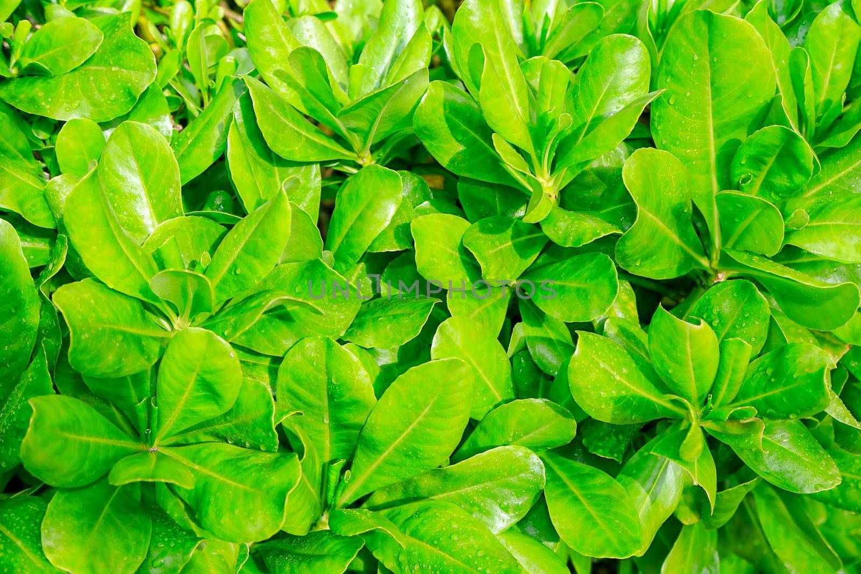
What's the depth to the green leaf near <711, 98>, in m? 0.691m
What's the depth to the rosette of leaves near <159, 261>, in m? 0.634m
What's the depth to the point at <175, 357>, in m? 0.571m
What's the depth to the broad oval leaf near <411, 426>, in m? 0.613m
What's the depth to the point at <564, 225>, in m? 0.654m
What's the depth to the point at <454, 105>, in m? 0.683m
